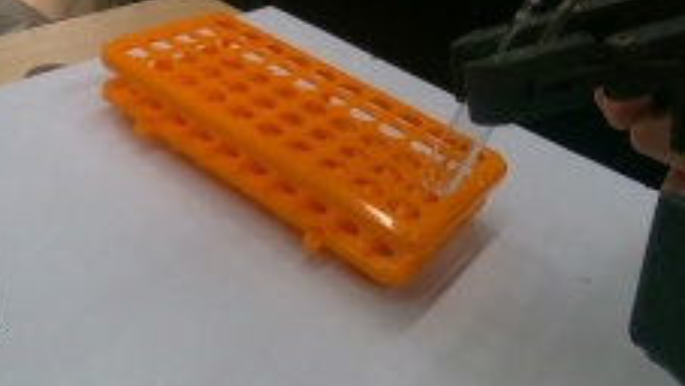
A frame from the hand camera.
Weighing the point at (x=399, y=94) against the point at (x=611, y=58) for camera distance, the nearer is the point at (x=611, y=58).
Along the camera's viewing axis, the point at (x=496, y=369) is 34.2 centimeters out.
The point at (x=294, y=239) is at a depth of 37.8 centimeters.
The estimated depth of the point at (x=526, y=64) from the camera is 21.9 centimeters.
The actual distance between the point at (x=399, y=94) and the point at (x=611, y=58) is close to 34.0 centimeters.
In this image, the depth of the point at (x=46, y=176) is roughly 36.4 centimeters.
